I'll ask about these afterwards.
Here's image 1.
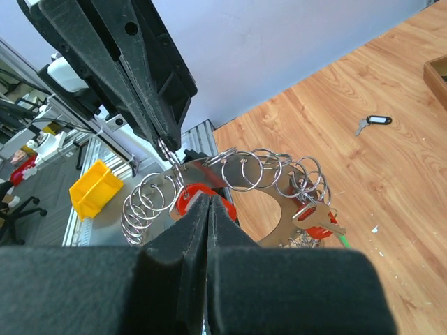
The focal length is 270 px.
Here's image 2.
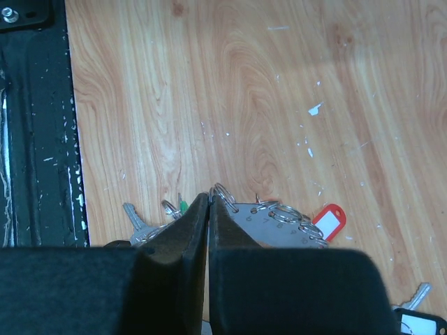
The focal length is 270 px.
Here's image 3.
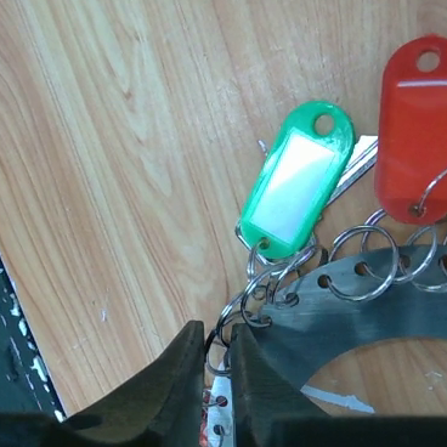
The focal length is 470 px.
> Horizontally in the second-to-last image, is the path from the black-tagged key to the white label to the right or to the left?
left
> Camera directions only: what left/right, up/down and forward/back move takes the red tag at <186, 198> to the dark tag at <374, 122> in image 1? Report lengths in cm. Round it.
right by 35 / up by 11 / forward by 42
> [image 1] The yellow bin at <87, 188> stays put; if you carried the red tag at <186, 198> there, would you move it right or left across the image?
left
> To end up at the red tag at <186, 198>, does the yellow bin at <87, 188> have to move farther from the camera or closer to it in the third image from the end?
closer
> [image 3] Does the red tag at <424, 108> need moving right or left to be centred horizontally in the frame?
left
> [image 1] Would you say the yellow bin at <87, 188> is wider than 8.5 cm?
yes
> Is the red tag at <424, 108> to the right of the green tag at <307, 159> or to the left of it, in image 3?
right
